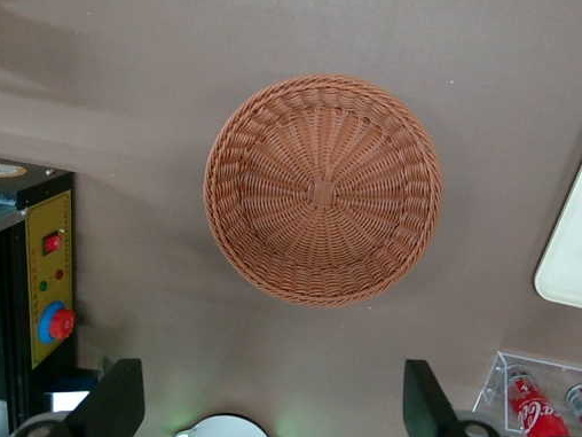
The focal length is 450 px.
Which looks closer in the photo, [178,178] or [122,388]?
[122,388]

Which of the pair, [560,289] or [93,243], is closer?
[560,289]

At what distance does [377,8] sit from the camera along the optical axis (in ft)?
1.721

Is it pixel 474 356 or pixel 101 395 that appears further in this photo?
pixel 474 356

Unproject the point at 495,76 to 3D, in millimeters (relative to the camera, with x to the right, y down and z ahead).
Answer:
(250, -174, 532)

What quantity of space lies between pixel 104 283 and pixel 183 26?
0.385m

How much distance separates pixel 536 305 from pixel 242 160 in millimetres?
461

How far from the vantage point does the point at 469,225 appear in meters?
0.591

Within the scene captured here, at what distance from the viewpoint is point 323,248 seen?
609 mm

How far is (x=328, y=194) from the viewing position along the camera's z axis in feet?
1.928

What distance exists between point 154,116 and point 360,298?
0.360 m

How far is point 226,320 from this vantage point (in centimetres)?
67.5

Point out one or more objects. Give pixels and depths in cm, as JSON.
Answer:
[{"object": "basket", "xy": [324, 188], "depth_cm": 58.6}]

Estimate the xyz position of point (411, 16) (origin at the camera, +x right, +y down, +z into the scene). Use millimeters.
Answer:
(144, -240, 523)

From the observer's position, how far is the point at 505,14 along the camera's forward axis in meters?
0.511

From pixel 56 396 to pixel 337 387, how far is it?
1.357ft

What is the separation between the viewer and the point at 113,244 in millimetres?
655

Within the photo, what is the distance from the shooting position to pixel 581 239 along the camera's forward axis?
57.8 cm
